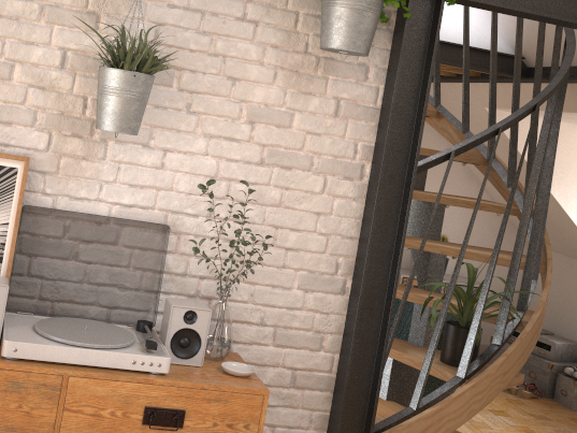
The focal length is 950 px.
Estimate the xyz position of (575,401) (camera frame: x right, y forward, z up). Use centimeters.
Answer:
(220, 769, -140)

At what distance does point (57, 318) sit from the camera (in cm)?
316

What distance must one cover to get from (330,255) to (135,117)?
938mm

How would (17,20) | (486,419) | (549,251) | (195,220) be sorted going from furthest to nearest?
(486,419) > (549,251) > (195,220) > (17,20)

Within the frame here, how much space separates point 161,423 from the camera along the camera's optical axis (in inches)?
116

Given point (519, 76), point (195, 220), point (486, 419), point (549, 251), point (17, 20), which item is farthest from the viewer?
point (486, 419)

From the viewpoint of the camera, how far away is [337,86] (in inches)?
136

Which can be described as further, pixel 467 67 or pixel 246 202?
pixel 467 67

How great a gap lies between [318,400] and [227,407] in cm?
66

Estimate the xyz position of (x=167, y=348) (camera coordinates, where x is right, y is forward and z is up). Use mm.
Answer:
(-393, 3129, -423)

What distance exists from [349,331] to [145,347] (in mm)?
829

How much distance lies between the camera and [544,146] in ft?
13.9

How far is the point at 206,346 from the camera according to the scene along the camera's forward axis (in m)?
3.26

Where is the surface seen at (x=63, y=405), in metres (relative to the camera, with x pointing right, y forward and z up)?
(-0.67, 2.87, -0.56)

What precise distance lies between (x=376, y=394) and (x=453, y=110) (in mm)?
4865

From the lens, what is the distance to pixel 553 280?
28.7ft

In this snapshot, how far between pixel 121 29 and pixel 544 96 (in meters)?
1.92

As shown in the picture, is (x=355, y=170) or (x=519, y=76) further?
(x=519, y=76)

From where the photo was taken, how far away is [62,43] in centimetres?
316

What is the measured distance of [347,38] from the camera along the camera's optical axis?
3.18 metres

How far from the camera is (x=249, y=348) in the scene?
11.5 feet

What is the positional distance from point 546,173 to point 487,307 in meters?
0.67

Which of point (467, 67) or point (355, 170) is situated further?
point (467, 67)
